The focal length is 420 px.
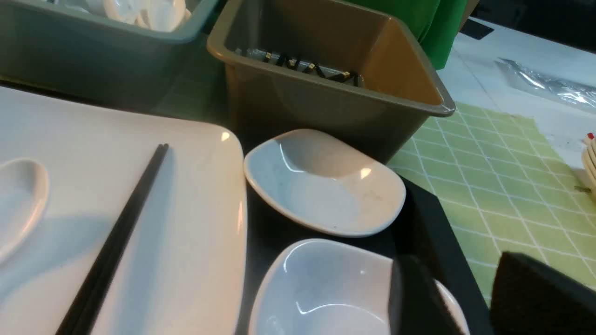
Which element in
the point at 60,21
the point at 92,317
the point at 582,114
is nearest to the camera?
the point at 92,317

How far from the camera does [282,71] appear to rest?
342mm

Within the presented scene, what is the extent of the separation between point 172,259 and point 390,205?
0.539 ft

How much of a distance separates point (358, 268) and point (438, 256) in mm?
54

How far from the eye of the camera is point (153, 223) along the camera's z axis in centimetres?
28.8

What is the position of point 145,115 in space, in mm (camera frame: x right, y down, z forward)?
(-135, -50, 356)

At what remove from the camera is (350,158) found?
0.374 metres

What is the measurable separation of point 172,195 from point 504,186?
341 millimetres

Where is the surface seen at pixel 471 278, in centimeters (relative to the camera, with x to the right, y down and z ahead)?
(10.5, 6.6, 27.0)

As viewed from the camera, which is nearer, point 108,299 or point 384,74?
point 108,299

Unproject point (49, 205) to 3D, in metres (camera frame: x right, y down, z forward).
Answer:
(-0.170, 0.020, 0.282)

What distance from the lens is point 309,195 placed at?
35.1cm

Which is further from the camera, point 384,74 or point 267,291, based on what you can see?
point 384,74

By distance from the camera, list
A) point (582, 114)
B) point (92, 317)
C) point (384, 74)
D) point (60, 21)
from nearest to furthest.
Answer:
point (92, 317) → point (60, 21) → point (384, 74) → point (582, 114)

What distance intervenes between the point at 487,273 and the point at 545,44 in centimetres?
101.7

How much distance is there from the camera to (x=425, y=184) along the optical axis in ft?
1.386

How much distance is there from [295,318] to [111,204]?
0.497 ft

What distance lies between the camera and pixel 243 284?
0.258 metres

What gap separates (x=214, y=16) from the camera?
479 mm

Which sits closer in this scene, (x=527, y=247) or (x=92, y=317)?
(x=92, y=317)

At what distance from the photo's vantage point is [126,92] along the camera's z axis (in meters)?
0.388

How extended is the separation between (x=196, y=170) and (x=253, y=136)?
0.081 metres

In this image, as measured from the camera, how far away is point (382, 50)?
1.847 feet
